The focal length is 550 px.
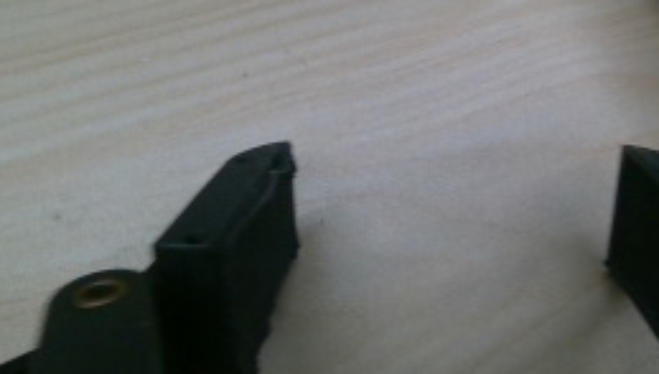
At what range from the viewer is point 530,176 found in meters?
0.111

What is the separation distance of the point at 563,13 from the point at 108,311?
0.117 m

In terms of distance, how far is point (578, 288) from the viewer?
10.1 cm

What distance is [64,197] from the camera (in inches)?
4.75

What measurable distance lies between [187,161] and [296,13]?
4.5cm

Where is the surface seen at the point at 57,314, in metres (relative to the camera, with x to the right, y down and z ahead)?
(-0.030, 0.014, 0.068)

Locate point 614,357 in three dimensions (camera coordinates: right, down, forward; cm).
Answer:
(5.2, 3.1, 9.5)

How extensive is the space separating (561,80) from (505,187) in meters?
0.031

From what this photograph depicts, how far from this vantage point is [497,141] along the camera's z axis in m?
0.115

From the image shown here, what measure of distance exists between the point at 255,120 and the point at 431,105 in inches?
1.52

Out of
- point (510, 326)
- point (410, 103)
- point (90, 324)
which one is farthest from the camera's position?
point (410, 103)

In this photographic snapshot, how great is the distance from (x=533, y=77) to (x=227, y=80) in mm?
70

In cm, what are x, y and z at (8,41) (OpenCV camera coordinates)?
(-7.4, -3.4, 13.9)

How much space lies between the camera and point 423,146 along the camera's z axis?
117mm

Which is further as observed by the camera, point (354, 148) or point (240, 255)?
point (354, 148)

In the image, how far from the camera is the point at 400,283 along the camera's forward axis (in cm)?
10.5

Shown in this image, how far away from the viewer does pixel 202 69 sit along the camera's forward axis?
0.131 m

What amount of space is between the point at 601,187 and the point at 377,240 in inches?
1.89

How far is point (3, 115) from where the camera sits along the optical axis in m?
0.131

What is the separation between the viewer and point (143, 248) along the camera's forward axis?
0.114 meters

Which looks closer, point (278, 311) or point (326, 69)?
point (278, 311)

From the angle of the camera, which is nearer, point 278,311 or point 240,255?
point 240,255

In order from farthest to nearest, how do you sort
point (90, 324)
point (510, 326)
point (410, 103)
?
point (410, 103) > point (510, 326) > point (90, 324)
